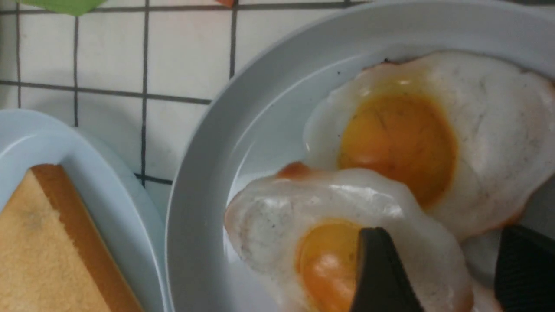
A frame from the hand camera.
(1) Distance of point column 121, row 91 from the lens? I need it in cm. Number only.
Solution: 19.8
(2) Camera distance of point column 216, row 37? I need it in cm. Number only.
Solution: 17.0
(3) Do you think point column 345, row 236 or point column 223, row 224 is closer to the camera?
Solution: point column 345, row 236
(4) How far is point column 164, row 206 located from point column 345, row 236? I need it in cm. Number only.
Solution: 10.0
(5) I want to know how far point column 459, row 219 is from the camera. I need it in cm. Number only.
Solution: 12.7
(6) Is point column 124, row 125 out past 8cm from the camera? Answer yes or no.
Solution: Yes.
